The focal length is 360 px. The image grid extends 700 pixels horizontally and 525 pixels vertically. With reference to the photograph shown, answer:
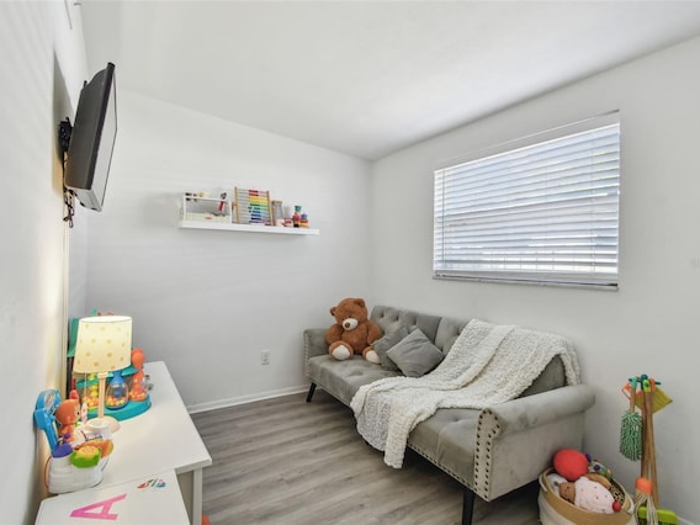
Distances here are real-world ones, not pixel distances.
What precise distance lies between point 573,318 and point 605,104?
1.27 m

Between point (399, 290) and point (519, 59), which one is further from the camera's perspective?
point (399, 290)

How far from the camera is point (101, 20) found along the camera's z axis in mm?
1839

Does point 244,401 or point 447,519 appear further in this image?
point 244,401

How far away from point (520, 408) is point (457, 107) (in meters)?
2.04

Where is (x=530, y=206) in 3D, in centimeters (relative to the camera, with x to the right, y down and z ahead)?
(123, -38, 251)

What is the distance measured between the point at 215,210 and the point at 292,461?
1.95m

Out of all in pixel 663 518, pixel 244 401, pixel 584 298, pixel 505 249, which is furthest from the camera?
pixel 244 401

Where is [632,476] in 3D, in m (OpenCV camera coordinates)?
(1.51, 1.15, 1.99)

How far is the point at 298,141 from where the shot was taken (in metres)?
3.46

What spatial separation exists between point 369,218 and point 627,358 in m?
2.55

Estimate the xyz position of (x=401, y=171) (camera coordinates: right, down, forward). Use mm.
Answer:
(505, -903, 3631)

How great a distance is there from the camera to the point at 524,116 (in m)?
2.56

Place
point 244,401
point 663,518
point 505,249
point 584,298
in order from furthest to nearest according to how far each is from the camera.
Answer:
point 244,401 → point 505,249 → point 584,298 → point 663,518

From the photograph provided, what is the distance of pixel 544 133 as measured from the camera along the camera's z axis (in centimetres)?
242

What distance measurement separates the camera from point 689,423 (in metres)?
1.80

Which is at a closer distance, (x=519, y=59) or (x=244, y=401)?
(x=519, y=59)

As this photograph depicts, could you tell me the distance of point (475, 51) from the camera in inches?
77.9

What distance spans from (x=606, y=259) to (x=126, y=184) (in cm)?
323

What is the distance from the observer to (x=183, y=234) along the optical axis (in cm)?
287

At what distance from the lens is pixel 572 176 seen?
7.48 feet

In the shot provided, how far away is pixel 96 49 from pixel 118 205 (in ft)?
3.29

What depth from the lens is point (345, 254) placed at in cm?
379
